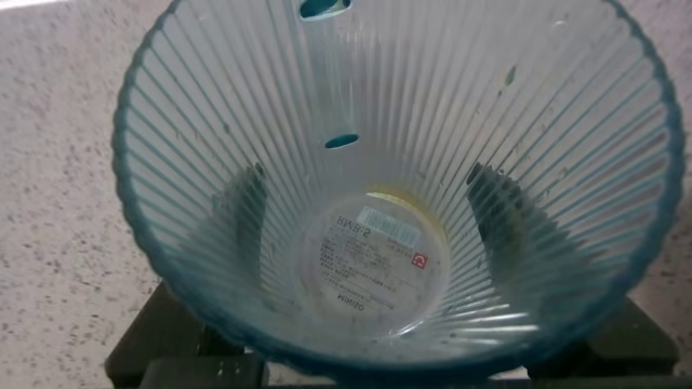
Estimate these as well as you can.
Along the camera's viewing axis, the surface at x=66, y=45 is 26.4 cm out.
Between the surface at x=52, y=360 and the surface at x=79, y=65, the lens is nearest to the surface at x=52, y=360.
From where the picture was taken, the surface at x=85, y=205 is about 22.4 cm away.
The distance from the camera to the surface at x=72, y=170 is 23.2 cm.
